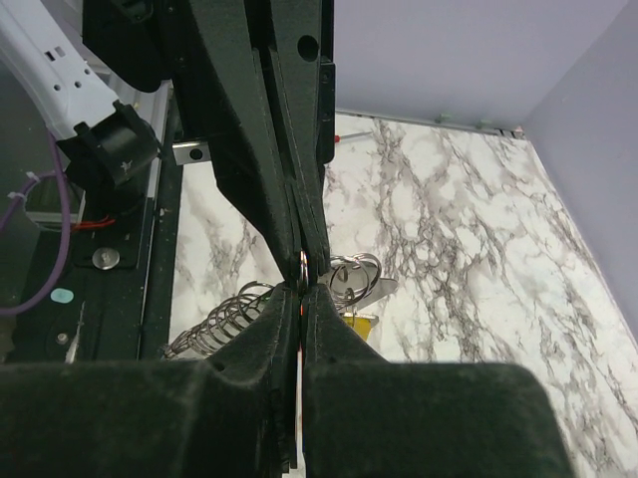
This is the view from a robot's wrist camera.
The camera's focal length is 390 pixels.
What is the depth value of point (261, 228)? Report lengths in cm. About 15.6 cm
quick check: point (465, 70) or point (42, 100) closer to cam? Point (42, 100)
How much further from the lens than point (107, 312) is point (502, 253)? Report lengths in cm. About 20.6 cm
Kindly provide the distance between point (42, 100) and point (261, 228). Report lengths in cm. About 34.2 cm
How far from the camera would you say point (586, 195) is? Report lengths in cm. About 73.3 cm
